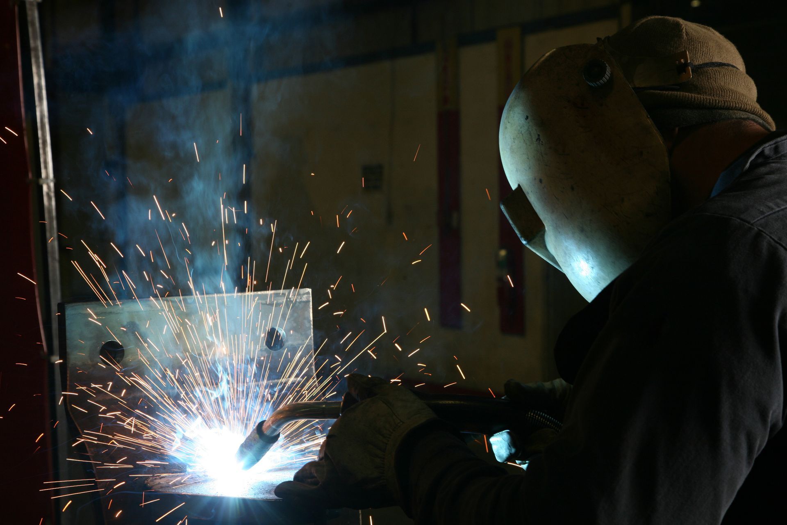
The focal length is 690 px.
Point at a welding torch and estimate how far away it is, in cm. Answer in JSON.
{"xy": [438, 404], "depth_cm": 81.0}
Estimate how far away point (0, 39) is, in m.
0.95
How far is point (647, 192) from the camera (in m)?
0.69
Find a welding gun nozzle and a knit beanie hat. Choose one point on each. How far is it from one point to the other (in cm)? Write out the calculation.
Welding gun nozzle: pixel (255, 446), depth: about 93.1 cm
Knit beanie hat: pixel (707, 79), depth: about 69.2 cm
Difference across the image: about 66.6 cm
Depth difference = 93.1 - 69.2 = 23.9 cm
Straight-line distance = sqrt(difference across the image^2 + depth difference^2) = sqrt(66.6^2 + 23.9^2) = 70.8 cm
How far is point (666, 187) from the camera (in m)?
0.69
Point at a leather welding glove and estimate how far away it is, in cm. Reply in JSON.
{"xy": [360, 449], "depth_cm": 74.2}
